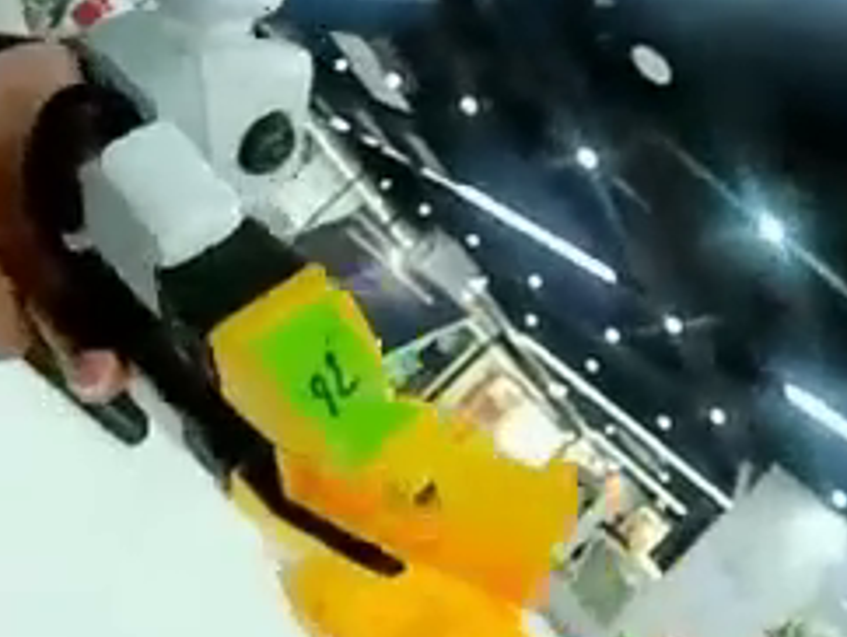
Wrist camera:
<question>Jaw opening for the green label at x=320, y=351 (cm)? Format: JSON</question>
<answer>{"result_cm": 1.8}</answer>
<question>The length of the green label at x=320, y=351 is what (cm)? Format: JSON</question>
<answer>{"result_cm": 2.9}</answer>
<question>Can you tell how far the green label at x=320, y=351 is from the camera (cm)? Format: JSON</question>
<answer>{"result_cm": 13.2}</answer>
